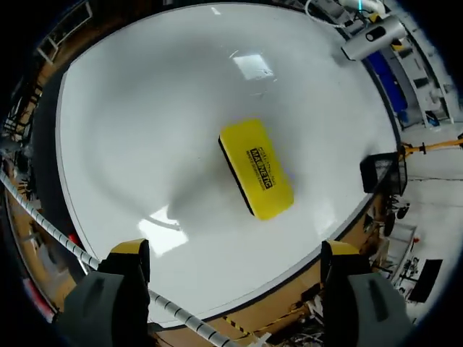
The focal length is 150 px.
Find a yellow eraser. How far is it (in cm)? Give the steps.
Location: (244, 142)
Opposite edges: (236, 123), (277, 214)
Size in pixels = √((277 - 236)² + (214 - 123)²) = 100 px
Real size ≈ 10.9 cm
Depth = focal length × real size / size in pixels = 150 × 10.9 / 100 = 16.4 cm
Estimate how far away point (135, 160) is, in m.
0.154
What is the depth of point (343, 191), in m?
0.224
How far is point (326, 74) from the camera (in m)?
0.226
